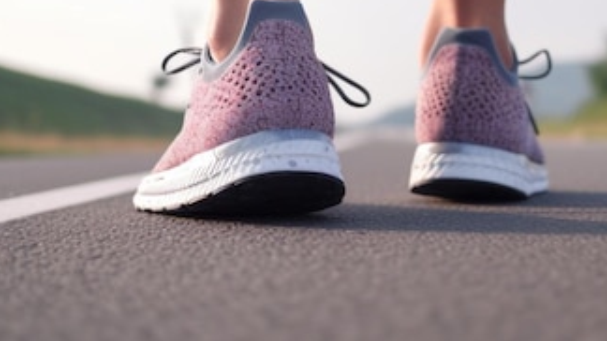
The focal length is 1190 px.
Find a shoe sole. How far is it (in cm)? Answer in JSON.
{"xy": [250, 178], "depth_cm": 63.0}
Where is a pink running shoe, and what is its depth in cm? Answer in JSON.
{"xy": [253, 126], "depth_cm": 64.9}
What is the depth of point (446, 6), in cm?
82.6
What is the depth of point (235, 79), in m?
0.665
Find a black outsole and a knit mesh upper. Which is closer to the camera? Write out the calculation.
Black outsole: at (270, 197), depth ≈ 64.1 cm
Knit mesh upper: at (473, 103), depth ≈ 78.1 cm
Depths: 64.1 < 78.1
Closer to the camera: black outsole
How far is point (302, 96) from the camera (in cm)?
66.2
